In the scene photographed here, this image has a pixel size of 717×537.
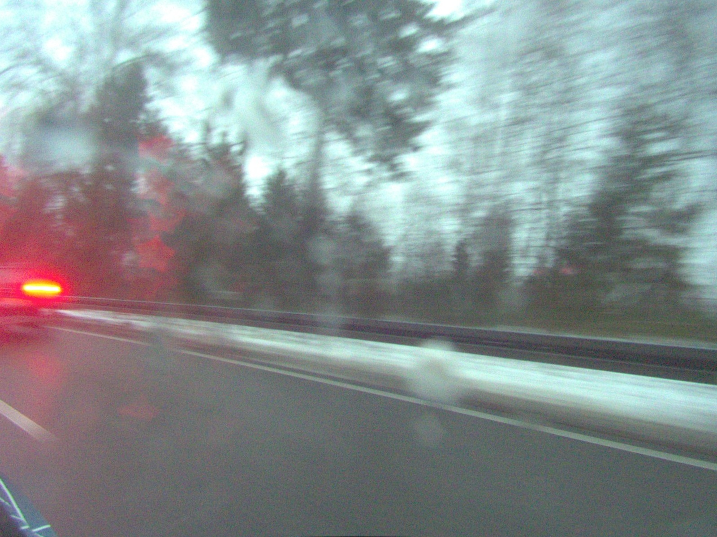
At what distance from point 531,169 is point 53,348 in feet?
35.3

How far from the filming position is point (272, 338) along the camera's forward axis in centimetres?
1101

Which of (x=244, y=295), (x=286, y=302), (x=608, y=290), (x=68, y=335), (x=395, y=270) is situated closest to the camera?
(x=608, y=290)

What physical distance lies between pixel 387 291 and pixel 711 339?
238 inches

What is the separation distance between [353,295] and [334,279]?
67 centimetres

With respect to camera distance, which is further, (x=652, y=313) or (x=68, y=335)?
(x=68, y=335)

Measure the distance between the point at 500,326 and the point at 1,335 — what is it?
28.7 feet

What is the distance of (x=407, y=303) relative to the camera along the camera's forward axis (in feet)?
34.9

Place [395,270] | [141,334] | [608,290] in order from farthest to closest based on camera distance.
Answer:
[395,270] > [141,334] > [608,290]

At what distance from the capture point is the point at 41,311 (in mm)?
8017

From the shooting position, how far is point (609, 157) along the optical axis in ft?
30.1

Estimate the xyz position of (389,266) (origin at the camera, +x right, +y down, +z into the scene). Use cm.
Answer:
(79, -4, 1145)

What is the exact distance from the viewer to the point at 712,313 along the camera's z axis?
719cm

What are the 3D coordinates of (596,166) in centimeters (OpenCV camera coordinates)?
(435, -182, 815)

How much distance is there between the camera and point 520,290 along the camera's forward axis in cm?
882

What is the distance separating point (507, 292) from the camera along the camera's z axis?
9.11m

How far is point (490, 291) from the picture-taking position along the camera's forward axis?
9493 mm

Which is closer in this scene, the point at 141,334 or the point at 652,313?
the point at 652,313

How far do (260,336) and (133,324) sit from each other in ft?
14.7

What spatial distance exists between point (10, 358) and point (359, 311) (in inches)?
261

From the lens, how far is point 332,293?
1219 cm

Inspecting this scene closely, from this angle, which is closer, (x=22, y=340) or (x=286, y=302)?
(x=22, y=340)

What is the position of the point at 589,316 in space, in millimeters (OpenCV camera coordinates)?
(4100, 834, 7925)
